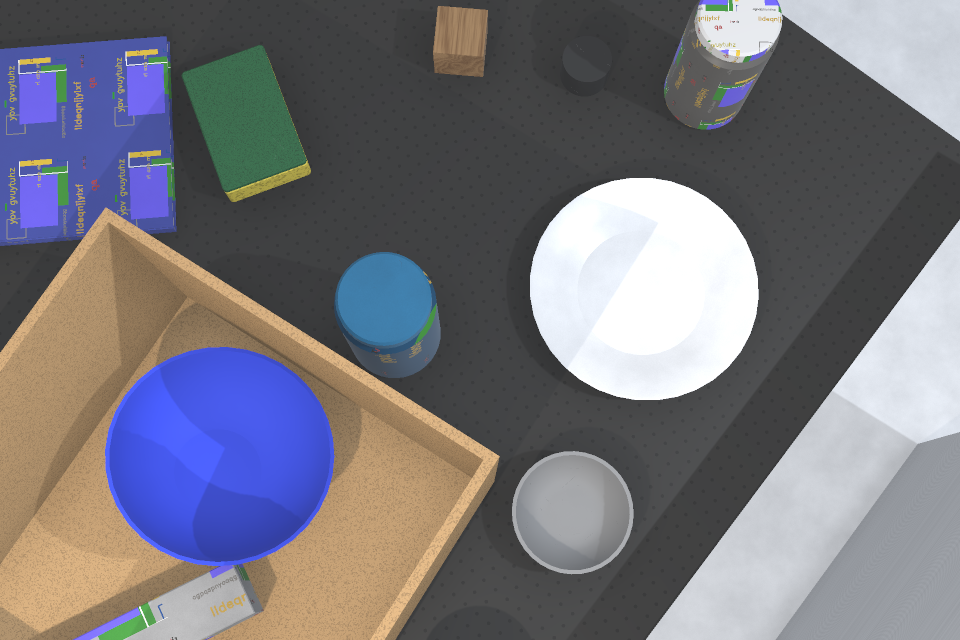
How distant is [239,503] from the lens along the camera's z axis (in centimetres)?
93.7

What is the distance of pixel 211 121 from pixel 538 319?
31.3cm

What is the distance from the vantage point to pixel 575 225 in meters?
0.985

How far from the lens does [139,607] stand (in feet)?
2.938

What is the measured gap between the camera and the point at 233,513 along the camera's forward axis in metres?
0.933

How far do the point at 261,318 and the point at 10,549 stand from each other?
1.132ft

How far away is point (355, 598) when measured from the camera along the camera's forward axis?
93.6cm

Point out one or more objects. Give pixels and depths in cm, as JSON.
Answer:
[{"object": "plate", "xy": [644, 289], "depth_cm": 98.6}]

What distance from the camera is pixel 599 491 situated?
950mm

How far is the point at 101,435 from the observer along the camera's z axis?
0.961m

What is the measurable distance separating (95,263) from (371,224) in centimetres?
27.0

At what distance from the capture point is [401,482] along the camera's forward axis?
3.132ft

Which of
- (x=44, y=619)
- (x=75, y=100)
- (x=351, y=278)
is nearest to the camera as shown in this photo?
(x=351, y=278)

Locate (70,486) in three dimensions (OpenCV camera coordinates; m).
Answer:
(-0.325, 0.132, 0.953)

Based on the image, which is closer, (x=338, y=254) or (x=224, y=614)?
(x=224, y=614)

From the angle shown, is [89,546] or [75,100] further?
[75,100]

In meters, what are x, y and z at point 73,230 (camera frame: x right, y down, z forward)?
(-0.334, -0.074, 0.987)

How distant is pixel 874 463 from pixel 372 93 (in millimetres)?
1066
